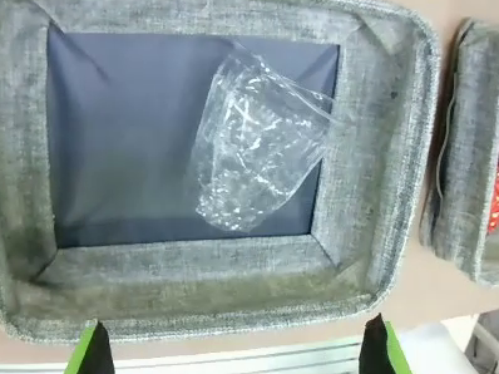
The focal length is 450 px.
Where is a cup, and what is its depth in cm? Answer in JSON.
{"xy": [258, 137], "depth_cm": 32.8}
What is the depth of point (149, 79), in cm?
29.4
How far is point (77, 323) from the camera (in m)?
0.290
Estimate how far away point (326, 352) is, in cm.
64.0
